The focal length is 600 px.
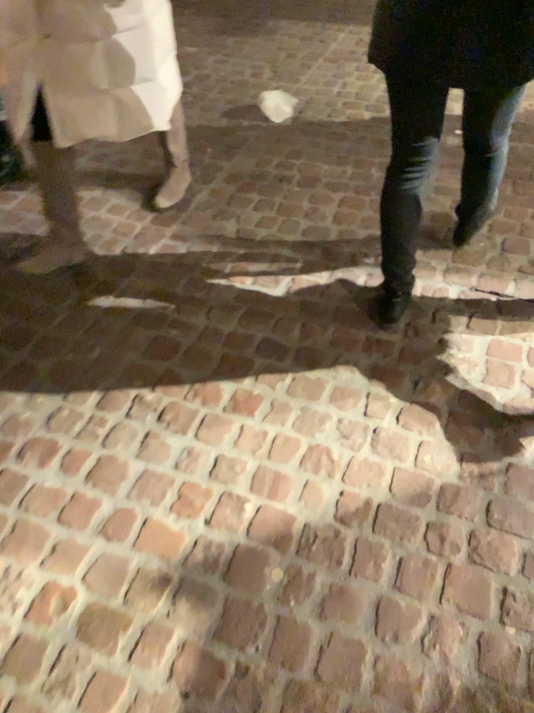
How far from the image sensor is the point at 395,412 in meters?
1.60

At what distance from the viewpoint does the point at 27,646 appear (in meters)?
1.23

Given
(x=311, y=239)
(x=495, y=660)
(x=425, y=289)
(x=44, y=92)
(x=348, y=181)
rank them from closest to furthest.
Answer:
(x=495, y=660), (x=44, y=92), (x=425, y=289), (x=311, y=239), (x=348, y=181)

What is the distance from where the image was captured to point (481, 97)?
1443mm

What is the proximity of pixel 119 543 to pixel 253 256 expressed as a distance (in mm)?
1123

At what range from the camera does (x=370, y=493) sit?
143 centimetres

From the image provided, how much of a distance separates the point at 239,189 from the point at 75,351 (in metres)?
1.03

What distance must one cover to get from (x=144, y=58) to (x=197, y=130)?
43.4 inches

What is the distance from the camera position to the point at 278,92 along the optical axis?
3119 millimetres

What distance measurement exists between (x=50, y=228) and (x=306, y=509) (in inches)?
49.1

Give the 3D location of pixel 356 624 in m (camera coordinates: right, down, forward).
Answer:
(0.18, 0.56, 1.22)

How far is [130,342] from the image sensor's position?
6.05 feet

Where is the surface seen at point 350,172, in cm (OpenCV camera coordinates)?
(36, -74, 251)

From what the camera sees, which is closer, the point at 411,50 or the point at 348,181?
the point at 411,50

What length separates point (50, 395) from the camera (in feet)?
5.63

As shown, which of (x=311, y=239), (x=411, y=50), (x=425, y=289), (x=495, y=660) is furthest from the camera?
(x=311, y=239)

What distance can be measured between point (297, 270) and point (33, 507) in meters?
1.12

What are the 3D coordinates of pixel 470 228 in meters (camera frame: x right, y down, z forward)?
(0.64, -0.38, 1.87)

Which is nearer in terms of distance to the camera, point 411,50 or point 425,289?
point 411,50

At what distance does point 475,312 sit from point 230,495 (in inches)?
38.3

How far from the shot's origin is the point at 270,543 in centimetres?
135

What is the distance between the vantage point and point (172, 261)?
2.13 m
